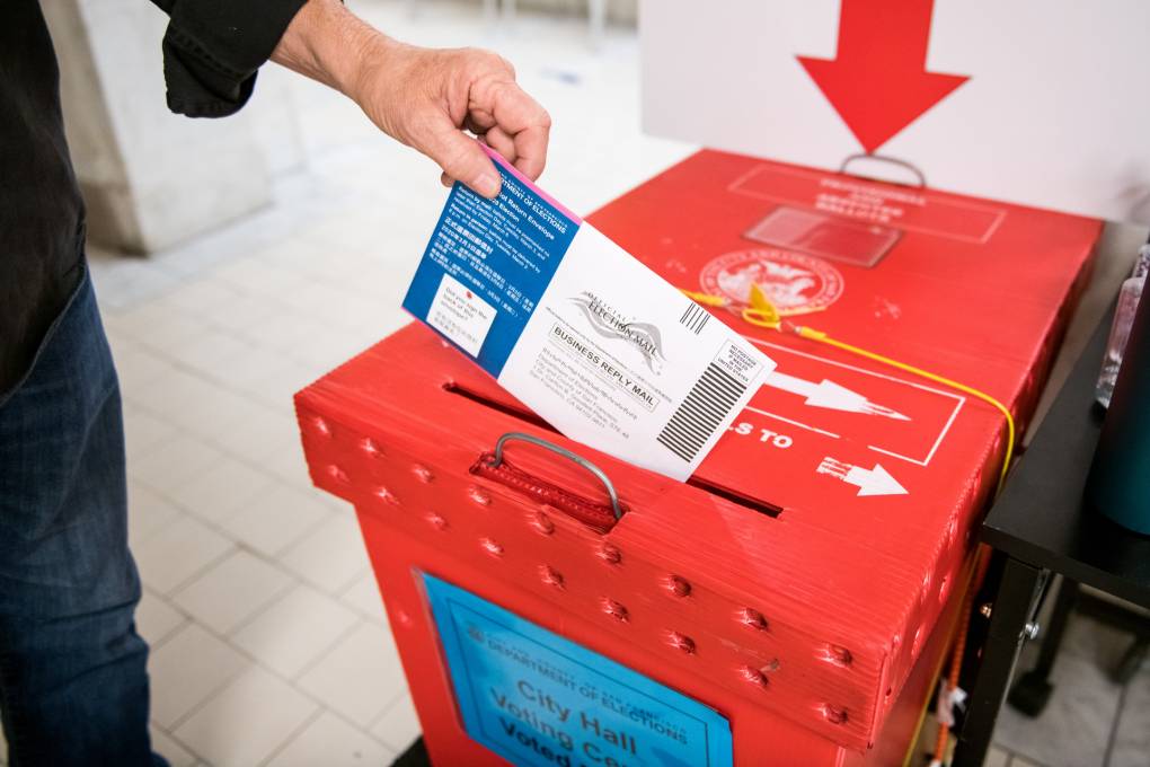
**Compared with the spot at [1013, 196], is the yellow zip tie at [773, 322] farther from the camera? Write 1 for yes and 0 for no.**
0

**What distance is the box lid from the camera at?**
95.5 cm

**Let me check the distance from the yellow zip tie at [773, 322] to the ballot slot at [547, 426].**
21.4 cm

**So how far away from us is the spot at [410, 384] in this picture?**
101.8 cm

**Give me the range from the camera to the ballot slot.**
98.8 cm

